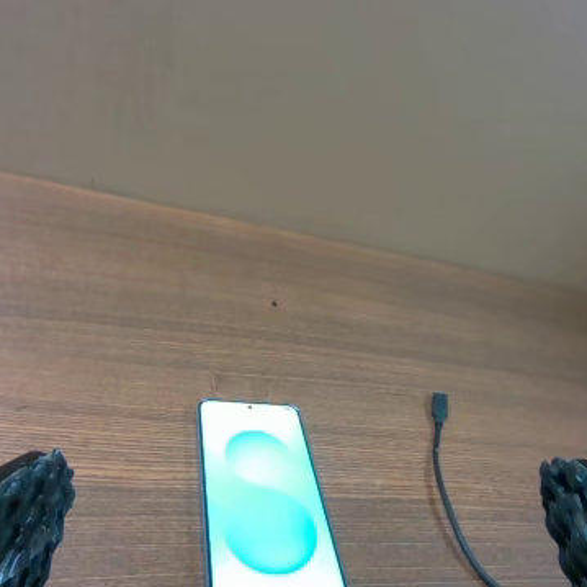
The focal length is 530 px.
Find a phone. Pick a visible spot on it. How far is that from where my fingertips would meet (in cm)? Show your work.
Where the fingertips would meet: at (309, 481), depth ≈ 9.5 cm
Phone: at (268, 530), depth ≈ 28.1 cm
Ahead = object depth - fingertip depth = 28.1 - 9.5 = 18.6 cm
Right of the fingertips ≈ -2.4 cm
Down from the fingertips ≈ 9.2 cm
Total distance = √(ahead² + right² + down²) = √(18.6² + (-2.4)² + 9.2²) = 20.9 cm
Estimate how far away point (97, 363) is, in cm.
35.4
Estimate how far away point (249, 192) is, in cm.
61.4
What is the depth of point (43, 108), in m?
0.524
